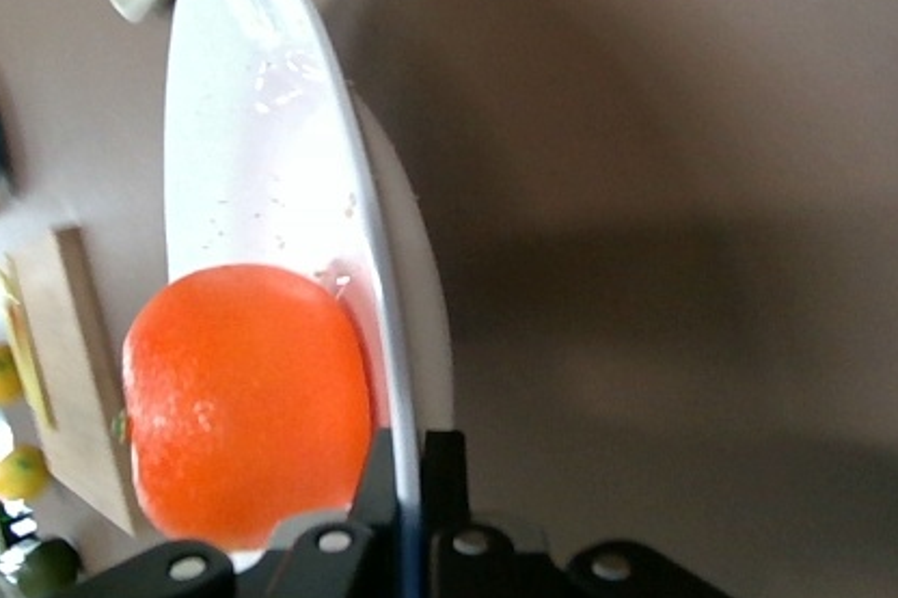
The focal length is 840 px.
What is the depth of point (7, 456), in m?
0.912
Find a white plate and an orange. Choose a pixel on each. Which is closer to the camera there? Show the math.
White plate: pixel (286, 175), depth: about 24.9 cm
Orange: pixel (247, 389), depth: about 19.3 cm
Compare the depths: 19.3 < 24.9
Closer to the camera: orange
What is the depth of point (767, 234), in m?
0.167
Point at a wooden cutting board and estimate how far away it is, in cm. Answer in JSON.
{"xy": [74, 357], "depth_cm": 63.8}
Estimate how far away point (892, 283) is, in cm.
15.0
